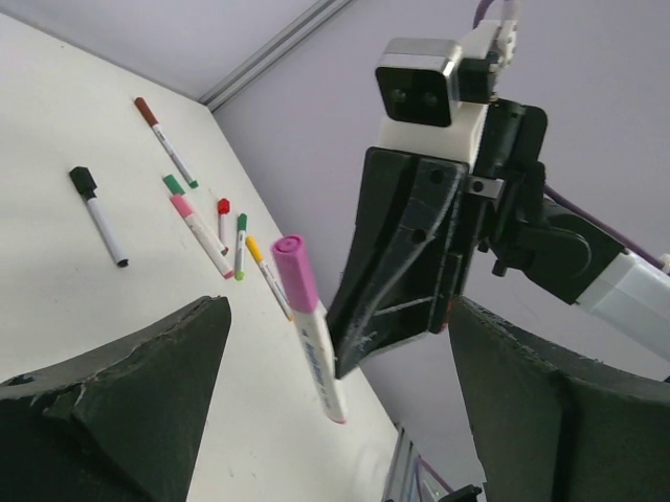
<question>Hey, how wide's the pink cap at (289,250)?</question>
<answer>1.2 cm</answer>
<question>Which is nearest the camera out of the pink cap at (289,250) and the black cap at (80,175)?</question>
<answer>the pink cap</answer>
